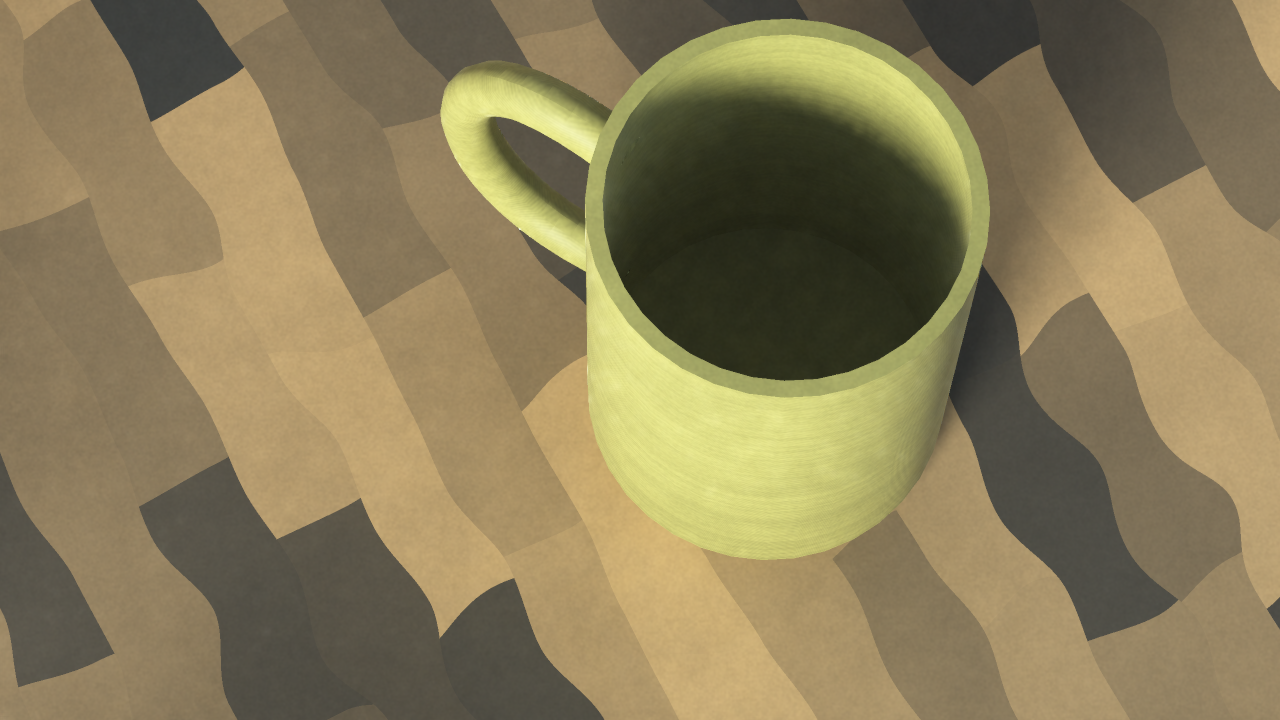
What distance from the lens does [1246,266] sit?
2.617 feet

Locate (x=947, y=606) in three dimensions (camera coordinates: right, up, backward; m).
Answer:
(0.058, -0.047, -0.775)

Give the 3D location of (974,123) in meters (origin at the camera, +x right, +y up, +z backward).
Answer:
(0.066, 0.047, -0.807)

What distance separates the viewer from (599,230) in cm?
69.3

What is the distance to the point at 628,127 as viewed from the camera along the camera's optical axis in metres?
0.704

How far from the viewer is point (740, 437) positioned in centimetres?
70.7

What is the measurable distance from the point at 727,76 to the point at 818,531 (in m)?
0.096

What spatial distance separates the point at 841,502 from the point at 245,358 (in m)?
0.123

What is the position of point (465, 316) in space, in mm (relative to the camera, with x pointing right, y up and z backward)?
(-34, 8, -793)

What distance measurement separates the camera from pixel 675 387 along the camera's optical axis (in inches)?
27.43

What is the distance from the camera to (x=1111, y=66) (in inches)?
31.92

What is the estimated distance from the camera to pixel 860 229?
0.780 meters

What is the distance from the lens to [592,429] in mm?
786

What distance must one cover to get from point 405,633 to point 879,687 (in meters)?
0.090

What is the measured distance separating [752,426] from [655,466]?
5.0cm

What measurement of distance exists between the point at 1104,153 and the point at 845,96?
0.318 feet

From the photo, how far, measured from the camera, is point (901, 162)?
736 millimetres

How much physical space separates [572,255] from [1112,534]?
0.116 metres
